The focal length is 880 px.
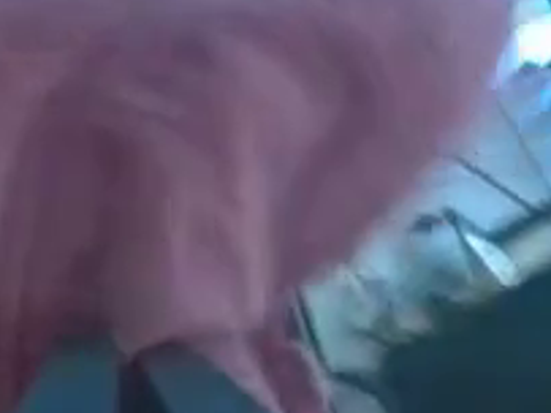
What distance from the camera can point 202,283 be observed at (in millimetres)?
107

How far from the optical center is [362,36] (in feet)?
0.428

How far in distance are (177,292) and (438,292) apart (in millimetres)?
2939

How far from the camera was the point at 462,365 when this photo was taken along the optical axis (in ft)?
7.872

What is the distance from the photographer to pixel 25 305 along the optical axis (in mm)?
105

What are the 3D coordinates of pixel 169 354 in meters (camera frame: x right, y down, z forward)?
(-0.012, 0.016, 0.096)

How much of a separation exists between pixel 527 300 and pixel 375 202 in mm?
2313

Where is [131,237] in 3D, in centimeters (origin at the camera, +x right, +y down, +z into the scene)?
(-1.8, 0.4, 10.7)

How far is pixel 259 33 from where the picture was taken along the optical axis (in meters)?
0.125

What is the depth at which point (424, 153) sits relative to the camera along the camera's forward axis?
0.134 metres

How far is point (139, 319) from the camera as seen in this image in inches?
4.06

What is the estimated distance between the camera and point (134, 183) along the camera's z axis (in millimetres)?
110

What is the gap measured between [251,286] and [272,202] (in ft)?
0.045

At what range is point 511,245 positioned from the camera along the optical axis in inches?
140.09

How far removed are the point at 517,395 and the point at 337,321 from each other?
1.581 feet

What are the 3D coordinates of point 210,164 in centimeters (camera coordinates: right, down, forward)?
(-0.9, -0.5, 11.4)
